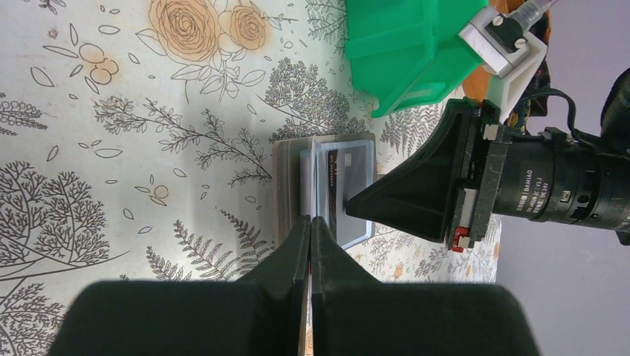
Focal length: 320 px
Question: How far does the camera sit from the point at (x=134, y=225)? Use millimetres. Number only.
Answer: 164

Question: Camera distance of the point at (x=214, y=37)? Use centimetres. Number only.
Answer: 18.5

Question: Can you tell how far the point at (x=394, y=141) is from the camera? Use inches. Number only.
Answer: 13.5

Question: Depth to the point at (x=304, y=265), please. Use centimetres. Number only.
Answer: 8.9

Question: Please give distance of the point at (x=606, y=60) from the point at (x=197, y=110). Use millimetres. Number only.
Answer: 802

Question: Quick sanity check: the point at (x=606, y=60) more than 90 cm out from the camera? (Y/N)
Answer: N

